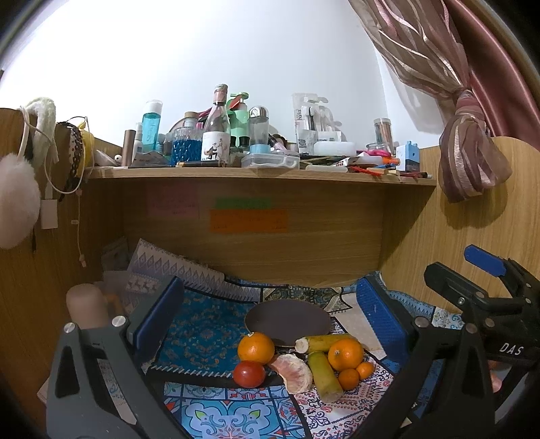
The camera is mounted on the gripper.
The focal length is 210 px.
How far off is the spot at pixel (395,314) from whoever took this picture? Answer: 6.8 cm, roughly.
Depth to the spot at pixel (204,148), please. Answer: 33.1 cm.
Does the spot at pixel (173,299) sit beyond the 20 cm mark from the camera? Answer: No.
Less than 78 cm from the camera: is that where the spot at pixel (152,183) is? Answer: Yes.
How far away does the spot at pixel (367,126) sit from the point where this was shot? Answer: Its depth is about 57.9 cm.
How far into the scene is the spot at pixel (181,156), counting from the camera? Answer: It's about 33.2 cm away.
